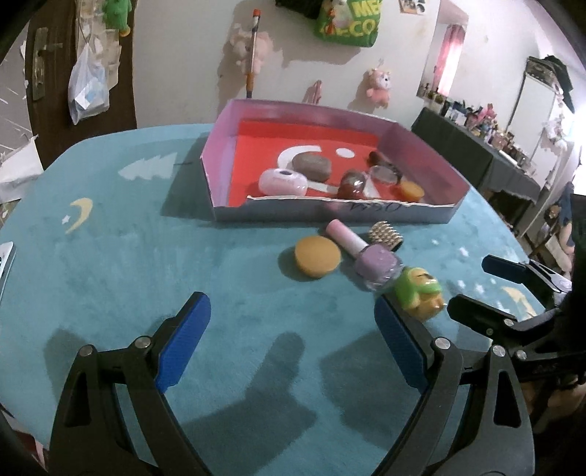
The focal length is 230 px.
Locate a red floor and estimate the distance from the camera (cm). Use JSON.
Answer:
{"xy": [262, 137], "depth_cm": 35.2}

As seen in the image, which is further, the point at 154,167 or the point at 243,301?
the point at 154,167

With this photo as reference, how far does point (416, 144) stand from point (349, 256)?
26.7 centimetres

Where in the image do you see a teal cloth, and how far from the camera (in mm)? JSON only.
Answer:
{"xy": [110, 256], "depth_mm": 159}

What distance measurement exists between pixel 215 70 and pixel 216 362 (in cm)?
129.3

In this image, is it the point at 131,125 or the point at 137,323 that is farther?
the point at 131,125

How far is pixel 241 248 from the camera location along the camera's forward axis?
193mm

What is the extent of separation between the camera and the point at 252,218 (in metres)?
0.208

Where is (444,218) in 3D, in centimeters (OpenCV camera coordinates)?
(20.7, -2.1, 25.5)

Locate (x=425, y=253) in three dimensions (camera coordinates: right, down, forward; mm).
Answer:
(150, 23, 222)

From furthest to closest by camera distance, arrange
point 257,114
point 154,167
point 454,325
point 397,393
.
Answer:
point 257,114 > point 154,167 > point 454,325 > point 397,393

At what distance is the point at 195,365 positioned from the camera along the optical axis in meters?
0.119

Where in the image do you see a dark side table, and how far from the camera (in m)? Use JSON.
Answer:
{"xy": [476, 157], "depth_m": 0.848}

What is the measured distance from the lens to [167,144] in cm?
31.8

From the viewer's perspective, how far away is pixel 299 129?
0.353 meters

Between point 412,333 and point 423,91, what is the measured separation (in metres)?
1.678

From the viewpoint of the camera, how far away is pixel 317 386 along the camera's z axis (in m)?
0.122

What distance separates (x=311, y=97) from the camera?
1127 mm

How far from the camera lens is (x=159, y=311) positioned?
0.455 feet

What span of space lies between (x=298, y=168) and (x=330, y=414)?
0.260 meters

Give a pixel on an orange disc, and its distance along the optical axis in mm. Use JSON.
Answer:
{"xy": [318, 255], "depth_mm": 179}

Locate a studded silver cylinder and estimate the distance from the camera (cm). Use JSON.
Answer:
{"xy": [385, 236], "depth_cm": 20.1}

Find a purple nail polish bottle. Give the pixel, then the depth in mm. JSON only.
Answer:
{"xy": [366, 253], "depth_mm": 185}
